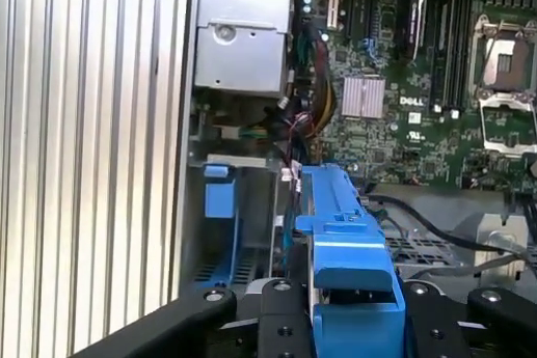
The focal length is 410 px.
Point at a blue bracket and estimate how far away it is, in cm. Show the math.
Pixel: (356, 336)
Edges: (313, 273), (391, 261)
Span in the image = √((391 − 313)² + (273 − 261)²) = 79 px
Real span ≈ 2.0 cm
Distance from the camera = focal length × real span ÷ span in the image = 410 × 2.0 ÷ 79 = 10.4 cm
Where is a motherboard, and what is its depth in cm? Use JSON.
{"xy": [453, 30], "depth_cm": 45.4}
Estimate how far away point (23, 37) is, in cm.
47.4
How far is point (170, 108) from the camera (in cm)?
47.9
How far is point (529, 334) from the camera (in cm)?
9.5
